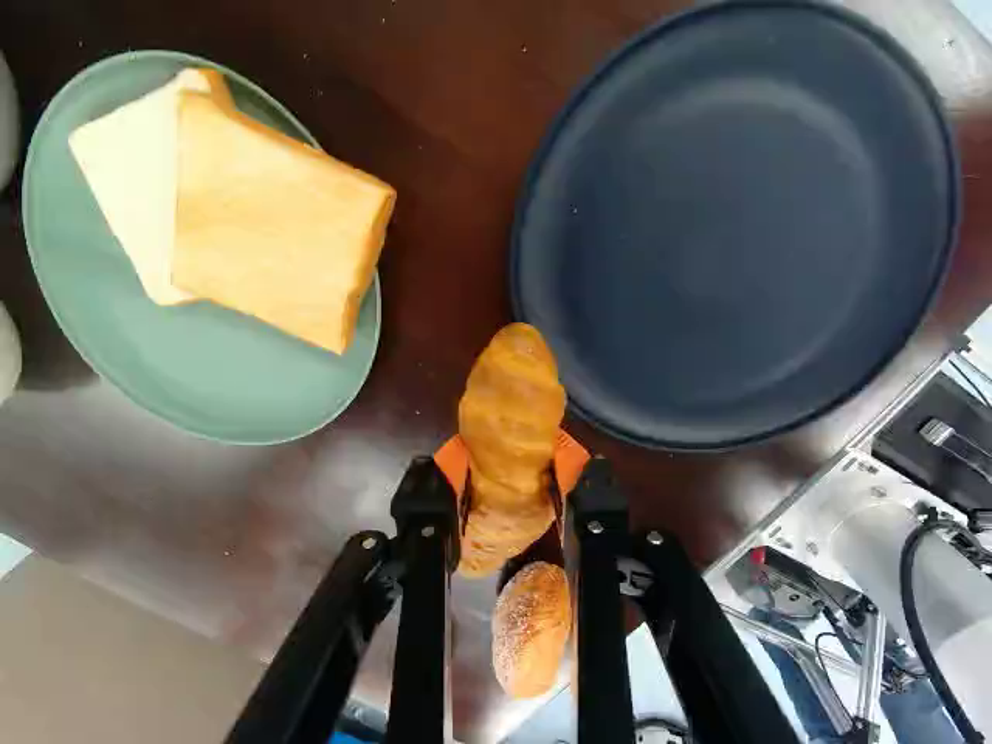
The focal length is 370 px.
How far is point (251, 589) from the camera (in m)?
0.397
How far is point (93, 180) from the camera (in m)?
0.220
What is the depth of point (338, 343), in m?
0.245
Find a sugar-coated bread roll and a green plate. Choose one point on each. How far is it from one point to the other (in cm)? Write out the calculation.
Sugar-coated bread roll: at (532, 619), depth ≈ 30.1 cm
Green plate: at (208, 368), depth ≈ 28.5 cm
Gap across the image ≈ 32.5 cm
Depth gap = 30.1 - 28.5 = 1.6 cm
Straight-line distance = √(gap across the image² + depth gap²) = √(32.5² + 1.6²) = 32.5 cm
